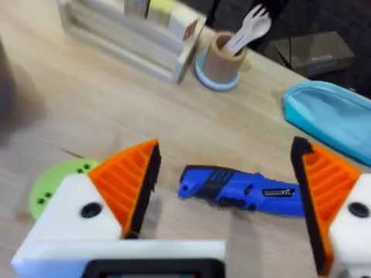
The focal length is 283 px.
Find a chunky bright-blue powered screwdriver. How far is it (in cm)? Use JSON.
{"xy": [240, 189], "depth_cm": 36.7}
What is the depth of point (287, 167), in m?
0.454
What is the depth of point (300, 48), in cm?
182.4
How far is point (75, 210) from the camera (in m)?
0.117
